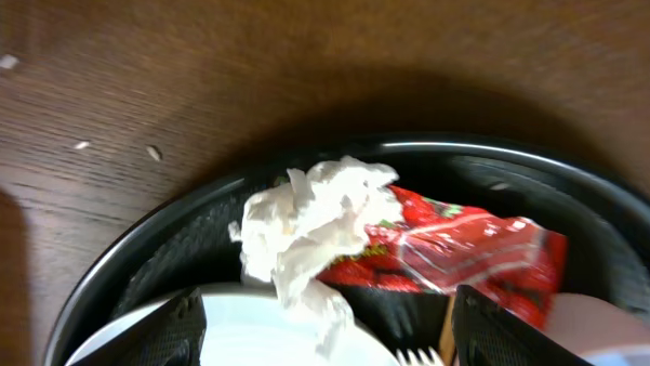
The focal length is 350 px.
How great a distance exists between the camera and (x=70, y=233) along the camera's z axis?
6.60 inches

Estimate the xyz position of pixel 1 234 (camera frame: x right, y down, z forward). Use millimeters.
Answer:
(-152, 24, 167)

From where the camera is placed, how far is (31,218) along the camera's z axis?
0.539 feet

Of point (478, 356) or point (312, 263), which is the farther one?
point (312, 263)

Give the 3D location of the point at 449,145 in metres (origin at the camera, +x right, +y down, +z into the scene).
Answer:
(0.047, -0.014, 0.132)

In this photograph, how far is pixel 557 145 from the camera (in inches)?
6.17

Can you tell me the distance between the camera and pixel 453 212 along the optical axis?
140 mm

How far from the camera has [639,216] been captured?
0.151 meters

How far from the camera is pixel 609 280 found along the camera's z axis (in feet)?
0.591

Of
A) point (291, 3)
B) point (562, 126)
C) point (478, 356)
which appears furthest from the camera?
point (562, 126)

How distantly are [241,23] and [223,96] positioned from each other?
3.0 cm

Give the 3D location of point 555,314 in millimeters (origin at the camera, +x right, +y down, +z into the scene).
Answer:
(107, 61, 160)

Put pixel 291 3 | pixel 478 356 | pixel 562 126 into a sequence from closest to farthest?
pixel 478 356
pixel 291 3
pixel 562 126

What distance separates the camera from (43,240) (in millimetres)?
169

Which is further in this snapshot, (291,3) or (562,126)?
(562,126)

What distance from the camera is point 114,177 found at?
158mm

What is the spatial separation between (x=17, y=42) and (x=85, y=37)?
0.026 metres

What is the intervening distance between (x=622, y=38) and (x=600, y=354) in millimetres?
128

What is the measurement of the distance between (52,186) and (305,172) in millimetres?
117

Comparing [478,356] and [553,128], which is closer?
[478,356]

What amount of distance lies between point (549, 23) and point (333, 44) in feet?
0.286

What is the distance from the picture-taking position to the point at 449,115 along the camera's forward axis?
150mm

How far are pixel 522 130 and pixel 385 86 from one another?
66mm
